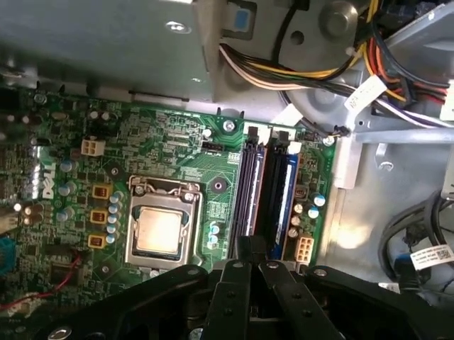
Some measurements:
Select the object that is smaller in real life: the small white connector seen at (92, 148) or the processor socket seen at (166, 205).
small white connector
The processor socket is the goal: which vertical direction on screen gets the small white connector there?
down
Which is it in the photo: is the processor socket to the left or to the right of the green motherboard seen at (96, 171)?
right
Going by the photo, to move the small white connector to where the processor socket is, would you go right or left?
right
